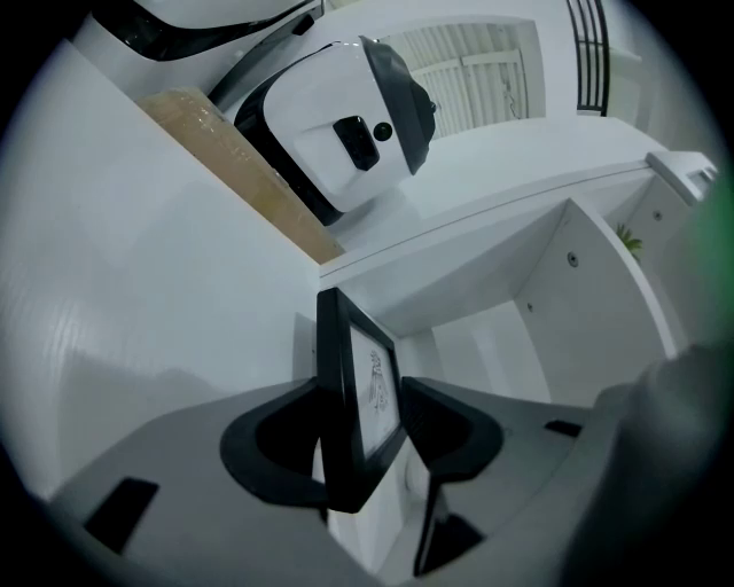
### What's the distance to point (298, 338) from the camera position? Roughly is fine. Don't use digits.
eleven centimetres

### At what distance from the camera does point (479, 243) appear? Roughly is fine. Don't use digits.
thirteen centimetres

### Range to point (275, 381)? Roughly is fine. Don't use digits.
eight centimetres

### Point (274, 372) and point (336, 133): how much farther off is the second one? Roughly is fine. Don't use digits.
twenty-seven centimetres

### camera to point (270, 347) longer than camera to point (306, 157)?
no

